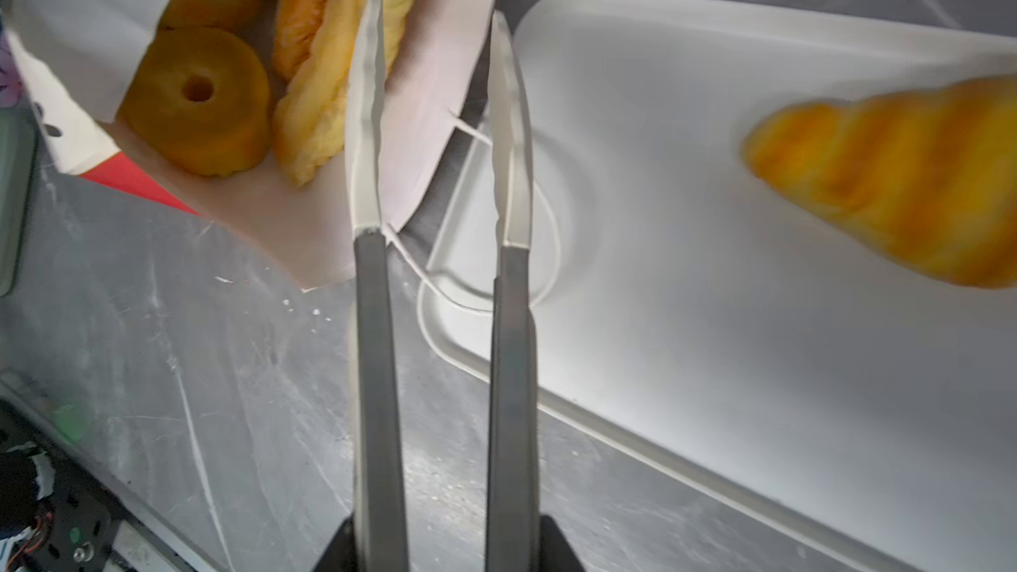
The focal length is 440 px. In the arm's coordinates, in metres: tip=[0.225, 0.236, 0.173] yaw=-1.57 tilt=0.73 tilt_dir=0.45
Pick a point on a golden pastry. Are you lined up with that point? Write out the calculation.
Golden pastry: pixel (193, 108)
Going straight down, the gripper lands at: (441, 538)
Error right in the picture ≈ -0.208 m
Error up in the picture ≈ 0.193 m
Picture right, in the arm's axes = (cos(yaw), sin(yaw)) = (cos(-1.57), sin(-1.57)) = (0.001, -1.000)
Picture up, in the arm's axes = (-sin(yaw), cos(yaw)) = (1.000, 0.001)
Move = error right × picture right + error up × picture up = -0.208 × (0.001, -1.000) + 0.193 × (1.000, 0.001) = (0.193, 0.208) m
Goal = tip + move = (0.225, 0.236) + (0.193, 0.208) = (0.418, 0.444) m
Distance to move = √(0.193² + 0.208²) = 0.284 m
Lined up (within 0.02 m)? 0.284 ≥ 0.02, so no
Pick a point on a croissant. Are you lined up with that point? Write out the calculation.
Croissant: pixel (917, 167)
Going straight down, the gripper lands at: (441, 538)
Error right in the picture ≈ 0.152 m
Error up in the picture ≈ 0.105 m
Picture right, in the arm's axes = (cos(yaw), sin(yaw)) = (cos(-1.57), sin(-1.57)) = (0.001, -1.000)
Picture up, in the arm's axes = (-sin(yaw), cos(yaw)) = (1.000, 0.001)
Move = error right × picture right + error up × picture up = 0.152 × (0.001, -1.000) + 0.105 × (1.000, 0.001) = (0.105, -0.152) m
Goal = tip + move = (0.225, 0.236) + (0.105, -0.152) = (0.330, 0.084) m
Distance to move = √(0.105² + (-0.152)²) = 0.185 m
Lined up (within 0.02 m)? 0.185 ≥ 0.02, so no
